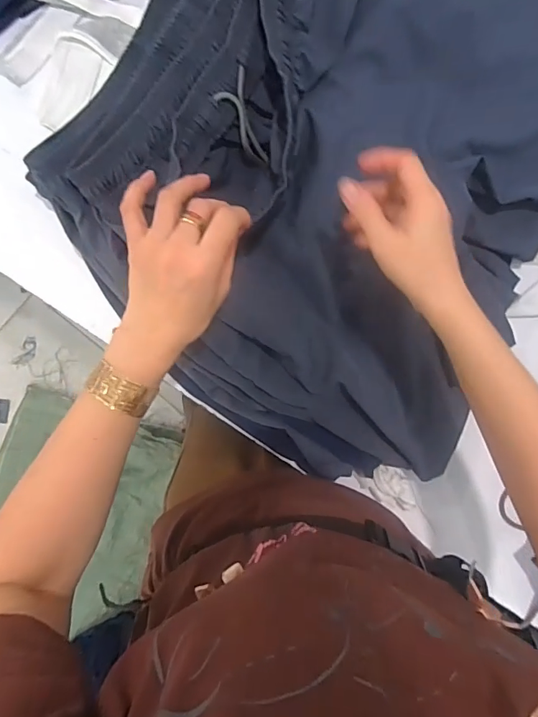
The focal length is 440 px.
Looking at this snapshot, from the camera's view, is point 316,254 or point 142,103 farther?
point 316,254

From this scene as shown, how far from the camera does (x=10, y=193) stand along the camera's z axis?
496 mm

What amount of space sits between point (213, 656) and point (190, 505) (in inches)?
10.46

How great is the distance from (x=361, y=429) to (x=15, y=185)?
464 mm

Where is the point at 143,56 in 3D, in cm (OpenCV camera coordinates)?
(-10.9, -26.7, 37.4)

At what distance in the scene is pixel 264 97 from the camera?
1.334 ft

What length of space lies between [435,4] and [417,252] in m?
0.279

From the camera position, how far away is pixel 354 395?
44.8cm

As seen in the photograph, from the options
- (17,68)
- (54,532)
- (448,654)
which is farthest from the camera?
(17,68)

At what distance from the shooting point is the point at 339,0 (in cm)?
40.2

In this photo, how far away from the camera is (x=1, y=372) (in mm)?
1215

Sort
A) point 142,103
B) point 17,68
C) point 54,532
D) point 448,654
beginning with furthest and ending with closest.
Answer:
point 17,68 → point 142,103 → point 54,532 → point 448,654

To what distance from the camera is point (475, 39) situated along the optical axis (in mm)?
411

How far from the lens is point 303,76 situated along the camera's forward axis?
0.418m

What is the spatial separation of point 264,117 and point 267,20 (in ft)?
0.258

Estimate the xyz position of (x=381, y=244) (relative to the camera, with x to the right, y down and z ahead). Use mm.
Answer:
(85, -87, 324)

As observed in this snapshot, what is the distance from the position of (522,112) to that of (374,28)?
6.97 inches

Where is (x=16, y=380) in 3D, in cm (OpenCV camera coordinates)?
(-66.2, 4.9, 120.8)

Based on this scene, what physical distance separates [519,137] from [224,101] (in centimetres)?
30.7

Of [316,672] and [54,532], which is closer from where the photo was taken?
[316,672]

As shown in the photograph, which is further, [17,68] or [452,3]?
[17,68]

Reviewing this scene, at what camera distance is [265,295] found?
43.8 centimetres

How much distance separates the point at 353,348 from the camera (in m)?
0.447
